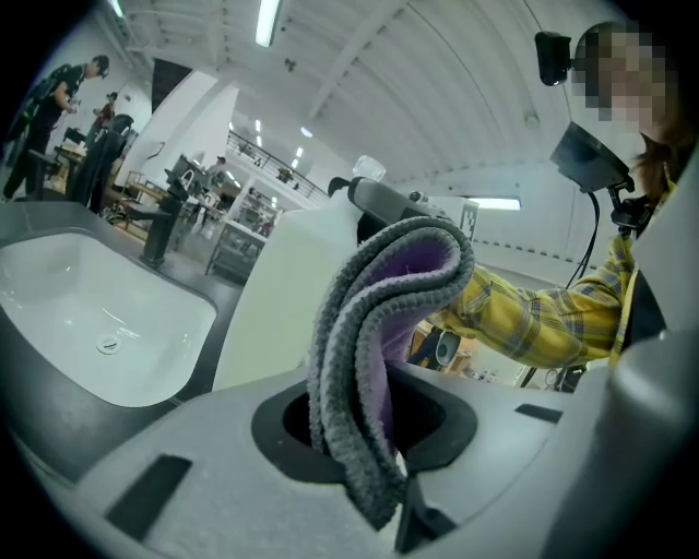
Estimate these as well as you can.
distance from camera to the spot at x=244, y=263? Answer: 219.1 cm.
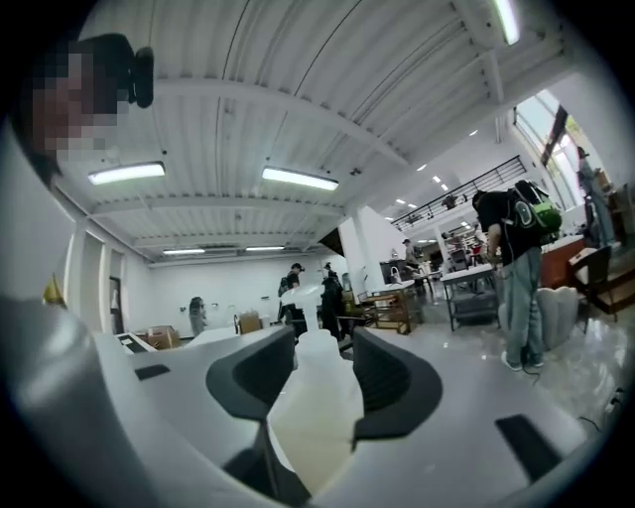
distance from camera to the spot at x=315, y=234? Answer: 512.5 cm.
